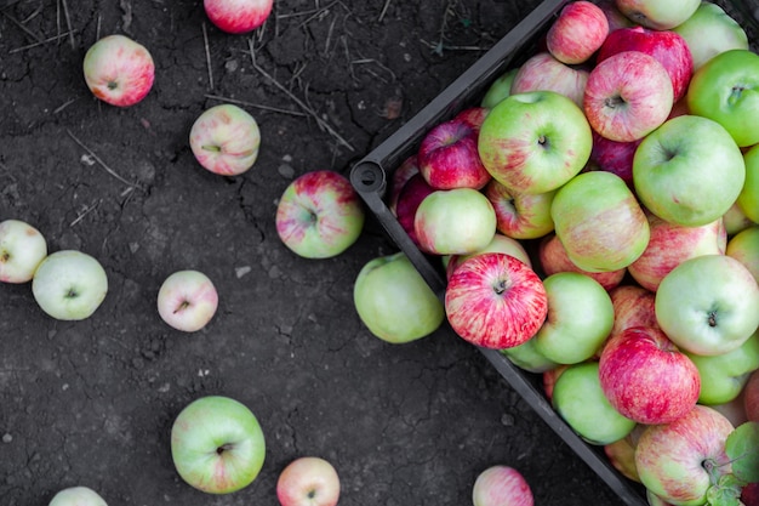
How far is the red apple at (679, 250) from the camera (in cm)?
145.9
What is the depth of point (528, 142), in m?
1.429
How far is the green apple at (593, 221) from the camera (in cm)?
142.8
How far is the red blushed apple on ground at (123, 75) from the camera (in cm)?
157.6
